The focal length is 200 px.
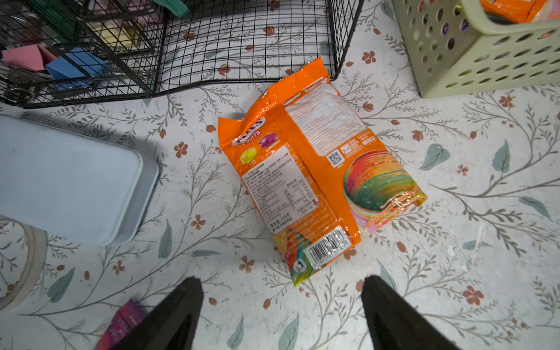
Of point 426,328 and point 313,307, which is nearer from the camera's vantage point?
point 426,328

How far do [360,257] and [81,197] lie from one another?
26.4 cm

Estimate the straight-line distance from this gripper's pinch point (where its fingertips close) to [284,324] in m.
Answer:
0.101

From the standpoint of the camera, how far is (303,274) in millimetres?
162

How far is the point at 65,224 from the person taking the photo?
0.591ft

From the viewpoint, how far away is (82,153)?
0.194 meters

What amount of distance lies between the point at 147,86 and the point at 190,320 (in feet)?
0.755

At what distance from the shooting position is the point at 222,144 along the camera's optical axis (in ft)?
0.650

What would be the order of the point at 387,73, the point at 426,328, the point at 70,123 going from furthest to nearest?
the point at 70,123 → the point at 387,73 → the point at 426,328

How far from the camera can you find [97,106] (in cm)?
24.4

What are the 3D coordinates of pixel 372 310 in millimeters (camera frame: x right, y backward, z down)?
(41, -86, 56)

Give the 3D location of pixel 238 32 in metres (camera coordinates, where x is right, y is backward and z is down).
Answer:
(-0.053, -0.252, -0.171)

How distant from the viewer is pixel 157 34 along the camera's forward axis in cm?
25.7

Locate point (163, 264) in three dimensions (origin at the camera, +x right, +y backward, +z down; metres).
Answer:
(-0.113, -0.190, 0.082)

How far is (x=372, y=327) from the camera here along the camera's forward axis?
3.44 inches

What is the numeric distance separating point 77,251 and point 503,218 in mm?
409

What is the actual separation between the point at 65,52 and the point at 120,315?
264mm

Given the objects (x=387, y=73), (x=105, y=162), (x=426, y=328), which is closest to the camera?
(x=426, y=328)

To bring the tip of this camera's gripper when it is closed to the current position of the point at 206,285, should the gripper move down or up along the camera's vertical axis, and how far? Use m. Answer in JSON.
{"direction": "down", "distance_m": 0.046}

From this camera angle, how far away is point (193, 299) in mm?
88

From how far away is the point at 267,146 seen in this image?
0.598ft

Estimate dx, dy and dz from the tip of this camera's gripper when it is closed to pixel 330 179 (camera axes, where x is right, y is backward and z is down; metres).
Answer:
(0.042, -0.071, -0.047)

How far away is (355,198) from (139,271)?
0.697 ft

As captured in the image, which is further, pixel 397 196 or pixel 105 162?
pixel 105 162

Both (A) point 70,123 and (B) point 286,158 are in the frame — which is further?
(A) point 70,123

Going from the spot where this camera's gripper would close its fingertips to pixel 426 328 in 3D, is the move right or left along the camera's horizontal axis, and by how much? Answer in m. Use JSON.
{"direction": "right", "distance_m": 0.047}

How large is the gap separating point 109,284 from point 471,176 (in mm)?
359
